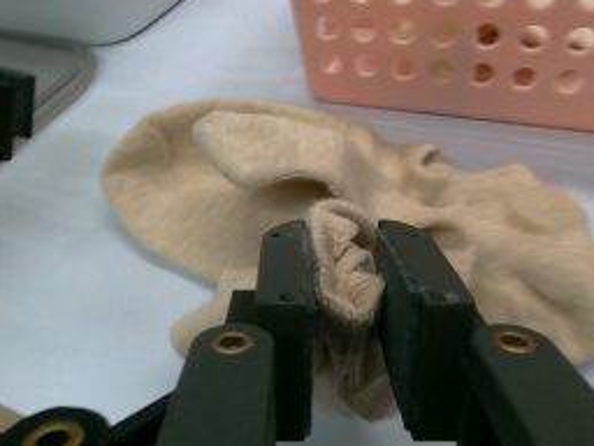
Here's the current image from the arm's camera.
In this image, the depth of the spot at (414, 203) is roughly 169 millimeters.
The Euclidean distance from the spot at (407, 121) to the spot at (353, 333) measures 138 millimeters.
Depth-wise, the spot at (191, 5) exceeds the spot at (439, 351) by 246 millimeters.
